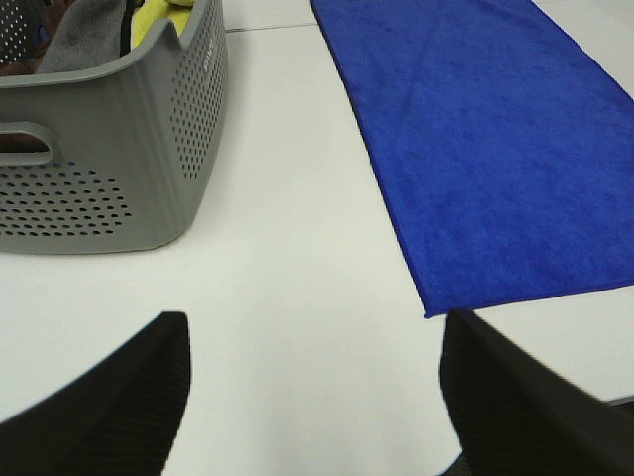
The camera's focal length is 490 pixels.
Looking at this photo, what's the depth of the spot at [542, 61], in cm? It's 63.0cm away.
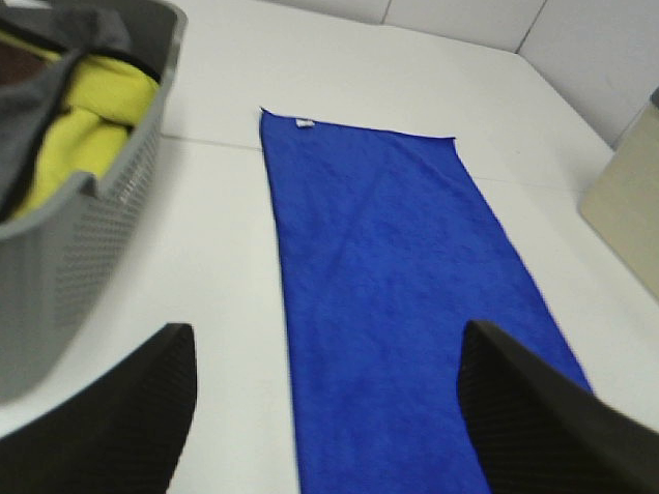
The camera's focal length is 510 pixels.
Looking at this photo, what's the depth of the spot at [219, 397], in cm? It's 42.2cm away.
